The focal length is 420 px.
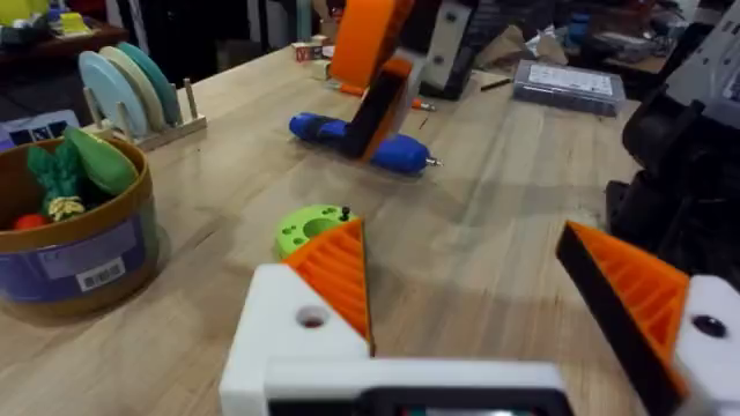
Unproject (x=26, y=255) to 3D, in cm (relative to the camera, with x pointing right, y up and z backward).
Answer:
(-22.9, -2.9, -28.2)

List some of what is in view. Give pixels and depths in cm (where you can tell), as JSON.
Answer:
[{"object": "dish rack", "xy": [174, 132], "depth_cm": 58.5}, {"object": "lime-green disc", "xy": [308, 229], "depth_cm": 42.6}, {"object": "small dark screw", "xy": [345, 213]}, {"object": "bucket", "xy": [69, 272], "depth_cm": 30.4}]

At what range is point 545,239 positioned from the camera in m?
0.463

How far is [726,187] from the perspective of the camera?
37.0 centimetres

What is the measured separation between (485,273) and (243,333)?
0.315 metres

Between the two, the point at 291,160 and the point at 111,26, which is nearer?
the point at 291,160

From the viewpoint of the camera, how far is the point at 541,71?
86.5cm

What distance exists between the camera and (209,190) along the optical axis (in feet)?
1.631

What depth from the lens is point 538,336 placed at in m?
0.355

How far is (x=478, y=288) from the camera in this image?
0.395 m

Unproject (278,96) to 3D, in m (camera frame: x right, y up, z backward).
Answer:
(-0.157, 0.204, -0.743)

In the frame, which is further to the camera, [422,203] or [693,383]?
[422,203]

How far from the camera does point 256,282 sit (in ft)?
0.537

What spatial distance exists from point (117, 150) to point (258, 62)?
592mm

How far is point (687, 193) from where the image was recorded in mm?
385

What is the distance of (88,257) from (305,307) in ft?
0.778

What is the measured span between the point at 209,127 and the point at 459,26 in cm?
47.4
